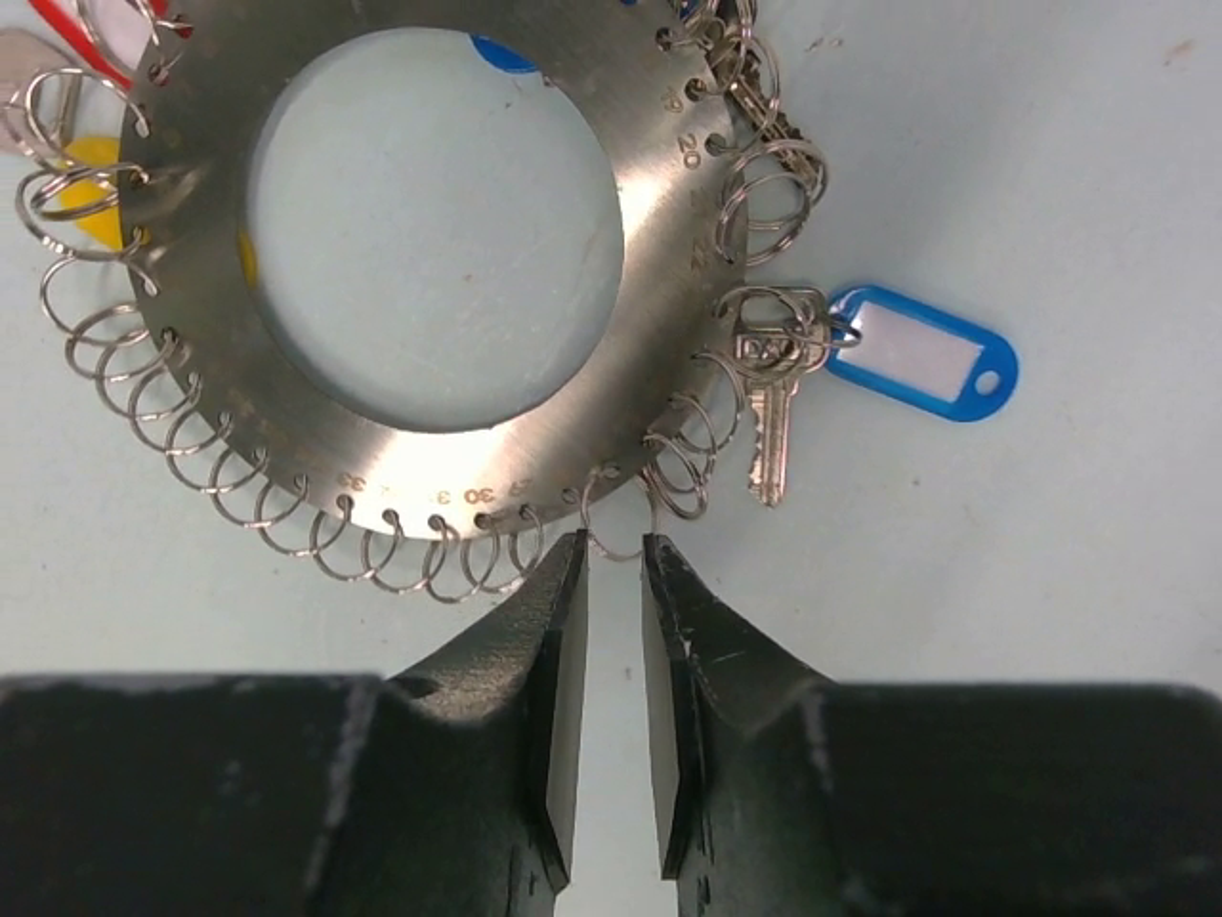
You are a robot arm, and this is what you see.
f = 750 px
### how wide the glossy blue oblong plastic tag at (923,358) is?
approx. 0.9 in

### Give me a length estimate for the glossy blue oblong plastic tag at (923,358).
approx. 1.5 in

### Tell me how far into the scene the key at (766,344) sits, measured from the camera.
approx. 6.9 in

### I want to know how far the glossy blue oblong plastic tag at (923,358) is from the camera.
approx. 7.0 in

